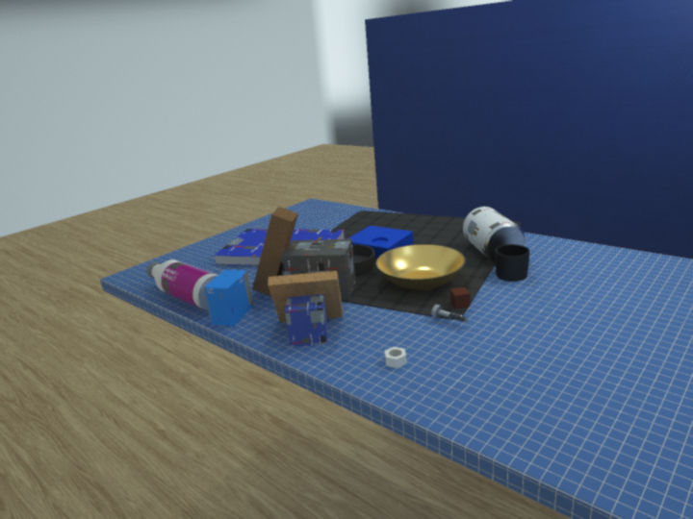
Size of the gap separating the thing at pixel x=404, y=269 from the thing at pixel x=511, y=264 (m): 0.05 metres
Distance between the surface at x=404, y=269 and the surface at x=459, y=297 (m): 0.16 metres
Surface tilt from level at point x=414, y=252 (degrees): 57 deg
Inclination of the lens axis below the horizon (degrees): 23 deg
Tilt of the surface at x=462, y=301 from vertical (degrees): 0 deg
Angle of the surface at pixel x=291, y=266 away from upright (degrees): 0 deg
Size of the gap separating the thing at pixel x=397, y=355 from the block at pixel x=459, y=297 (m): 0.14 metres
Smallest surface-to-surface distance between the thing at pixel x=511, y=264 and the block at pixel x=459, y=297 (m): 0.10 metres
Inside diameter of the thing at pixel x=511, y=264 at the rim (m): 0.05 metres
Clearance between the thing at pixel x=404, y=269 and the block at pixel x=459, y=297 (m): 0.02 metres
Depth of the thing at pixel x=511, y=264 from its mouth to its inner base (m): 0.04 metres
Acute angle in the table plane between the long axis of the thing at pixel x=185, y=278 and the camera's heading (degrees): 46 deg
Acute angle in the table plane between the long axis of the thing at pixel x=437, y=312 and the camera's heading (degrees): 46 deg
